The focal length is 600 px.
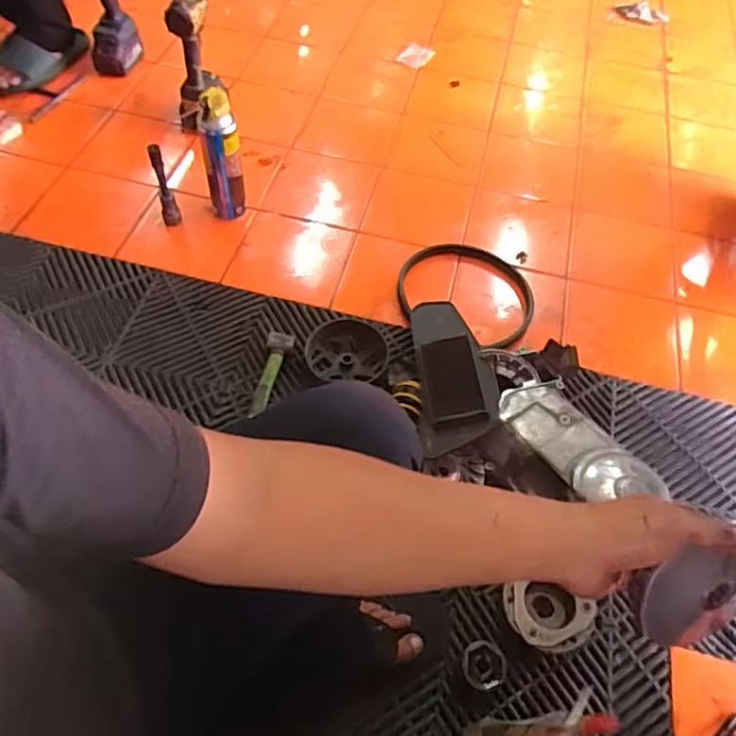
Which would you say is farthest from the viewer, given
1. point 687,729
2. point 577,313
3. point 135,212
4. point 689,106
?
point 689,106

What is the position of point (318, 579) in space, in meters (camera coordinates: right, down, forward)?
(-0.030, 0.127, 0.360)

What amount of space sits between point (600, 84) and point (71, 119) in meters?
1.262

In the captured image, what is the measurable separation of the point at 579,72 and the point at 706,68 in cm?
39.4

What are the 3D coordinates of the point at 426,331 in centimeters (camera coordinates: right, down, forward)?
(9.3, -5.7, 95.0)

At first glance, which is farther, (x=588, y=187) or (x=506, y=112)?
(x=506, y=112)

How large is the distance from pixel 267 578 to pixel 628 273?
1.068 meters

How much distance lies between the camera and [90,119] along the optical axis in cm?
135.8

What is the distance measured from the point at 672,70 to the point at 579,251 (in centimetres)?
73.6

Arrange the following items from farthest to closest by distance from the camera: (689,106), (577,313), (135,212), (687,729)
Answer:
(689,106), (135,212), (577,313), (687,729)

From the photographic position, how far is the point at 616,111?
1446 millimetres

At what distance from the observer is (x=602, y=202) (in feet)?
4.122

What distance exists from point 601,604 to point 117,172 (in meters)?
1.169

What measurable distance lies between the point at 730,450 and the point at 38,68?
160.5 centimetres

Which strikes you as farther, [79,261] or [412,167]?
[412,167]

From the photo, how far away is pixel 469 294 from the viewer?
1.103m

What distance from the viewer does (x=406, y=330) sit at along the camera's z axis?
1.022 meters

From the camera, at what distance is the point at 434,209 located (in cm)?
123.3

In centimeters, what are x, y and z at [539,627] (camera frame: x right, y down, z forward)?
(21.1, 32.0, 74.0)

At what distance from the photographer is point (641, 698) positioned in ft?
2.425

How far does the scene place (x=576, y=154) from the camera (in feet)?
4.334

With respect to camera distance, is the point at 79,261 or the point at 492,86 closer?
the point at 79,261

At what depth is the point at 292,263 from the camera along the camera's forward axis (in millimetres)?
1147
